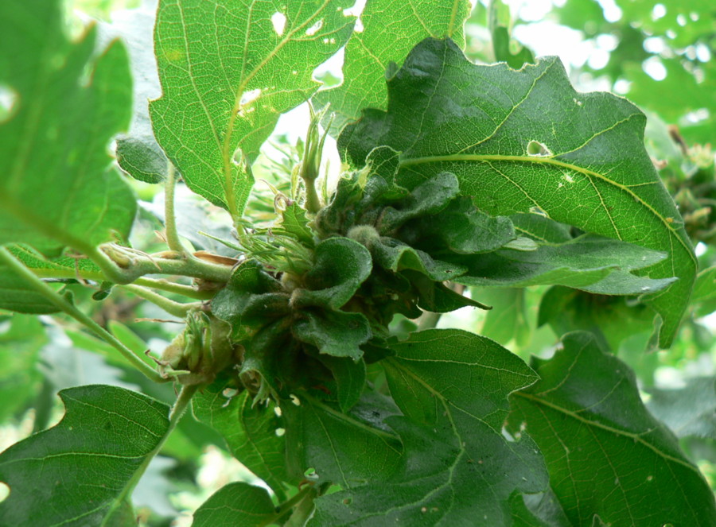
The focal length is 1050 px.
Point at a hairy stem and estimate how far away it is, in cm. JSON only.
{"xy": [146, 264], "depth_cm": 20.5}
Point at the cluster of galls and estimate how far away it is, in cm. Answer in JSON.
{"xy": [348, 284], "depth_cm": 19.7}
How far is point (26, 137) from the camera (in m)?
0.163
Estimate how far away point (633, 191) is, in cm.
22.0
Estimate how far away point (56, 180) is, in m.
0.172
